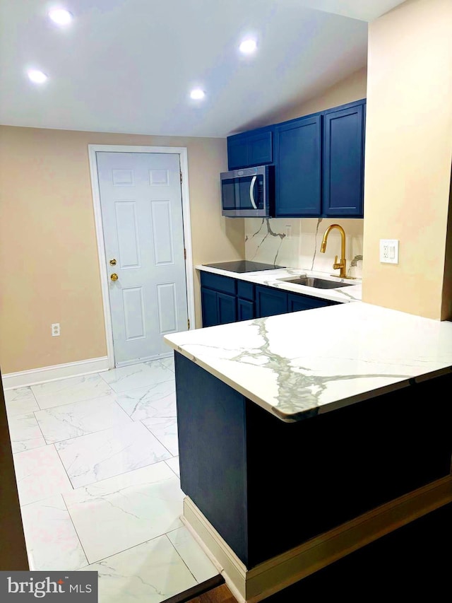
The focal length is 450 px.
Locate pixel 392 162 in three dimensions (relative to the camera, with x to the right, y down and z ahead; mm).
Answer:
(805, -670, 2189)

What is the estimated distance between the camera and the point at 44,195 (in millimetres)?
3734

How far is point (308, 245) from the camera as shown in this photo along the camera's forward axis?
12.9 feet

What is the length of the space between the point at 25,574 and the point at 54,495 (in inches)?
48.6

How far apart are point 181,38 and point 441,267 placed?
1988 mm

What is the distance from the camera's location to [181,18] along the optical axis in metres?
2.51

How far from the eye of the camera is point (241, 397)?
1527 mm

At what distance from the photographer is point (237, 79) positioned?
328 centimetres

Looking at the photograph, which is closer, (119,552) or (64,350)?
(119,552)

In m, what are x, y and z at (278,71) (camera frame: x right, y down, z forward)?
(0.38, -1.64, 3.23)

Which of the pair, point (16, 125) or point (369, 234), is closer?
point (369, 234)

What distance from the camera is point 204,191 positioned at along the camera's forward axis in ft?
14.6

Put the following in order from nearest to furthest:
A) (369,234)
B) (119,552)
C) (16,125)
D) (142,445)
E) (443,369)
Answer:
(443,369) → (119,552) → (369,234) → (142,445) → (16,125)

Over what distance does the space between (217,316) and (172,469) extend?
1972 millimetres

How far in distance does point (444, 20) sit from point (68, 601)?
2608 mm

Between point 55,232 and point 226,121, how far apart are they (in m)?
1.79

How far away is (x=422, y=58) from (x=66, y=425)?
3.00m

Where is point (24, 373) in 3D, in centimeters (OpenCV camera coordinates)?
(-172, 62, 387)

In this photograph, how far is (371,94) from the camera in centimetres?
226

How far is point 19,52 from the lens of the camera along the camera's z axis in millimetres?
2617

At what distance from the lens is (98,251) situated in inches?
159

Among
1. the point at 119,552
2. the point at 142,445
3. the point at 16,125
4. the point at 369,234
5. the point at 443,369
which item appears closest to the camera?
the point at 443,369

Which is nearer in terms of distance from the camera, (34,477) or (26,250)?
(34,477)
